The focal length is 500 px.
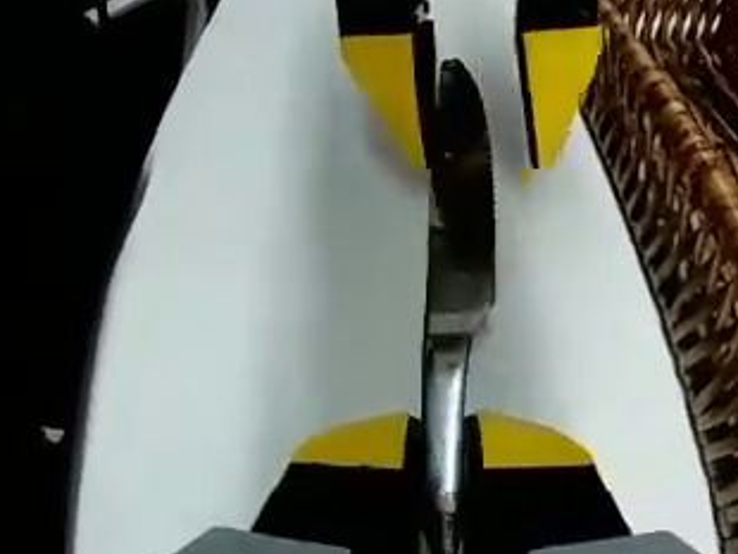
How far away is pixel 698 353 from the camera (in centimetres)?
11.6

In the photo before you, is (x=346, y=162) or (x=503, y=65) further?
(x=503, y=65)

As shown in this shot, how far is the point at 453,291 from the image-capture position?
13.8 cm

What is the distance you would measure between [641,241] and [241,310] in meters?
0.13

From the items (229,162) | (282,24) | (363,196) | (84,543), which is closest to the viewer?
(84,543)

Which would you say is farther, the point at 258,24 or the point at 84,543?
the point at 258,24

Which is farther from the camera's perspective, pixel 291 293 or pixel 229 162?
pixel 229 162

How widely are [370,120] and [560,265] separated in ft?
0.33

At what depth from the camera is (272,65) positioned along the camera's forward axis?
240 millimetres

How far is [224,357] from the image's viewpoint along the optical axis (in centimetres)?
15.6

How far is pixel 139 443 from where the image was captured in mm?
143

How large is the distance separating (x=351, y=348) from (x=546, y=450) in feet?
0.25

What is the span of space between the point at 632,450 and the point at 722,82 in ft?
0.59

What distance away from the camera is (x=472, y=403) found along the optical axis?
0.14 m

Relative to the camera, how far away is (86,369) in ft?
0.52

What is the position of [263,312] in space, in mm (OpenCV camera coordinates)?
(-35, 12, 163)

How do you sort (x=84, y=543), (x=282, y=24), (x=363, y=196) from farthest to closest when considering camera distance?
(x=282, y=24), (x=363, y=196), (x=84, y=543)

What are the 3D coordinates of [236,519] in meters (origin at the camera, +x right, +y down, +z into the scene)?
(-0.039, 0.070, 0.128)

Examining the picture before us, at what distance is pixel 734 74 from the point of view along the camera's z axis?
17.5 centimetres

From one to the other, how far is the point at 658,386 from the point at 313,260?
0.12 metres

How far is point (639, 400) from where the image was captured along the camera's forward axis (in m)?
0.13

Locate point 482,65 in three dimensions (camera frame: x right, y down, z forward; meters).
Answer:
(0.052, -0.098, 0.216)

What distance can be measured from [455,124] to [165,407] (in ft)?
0.43
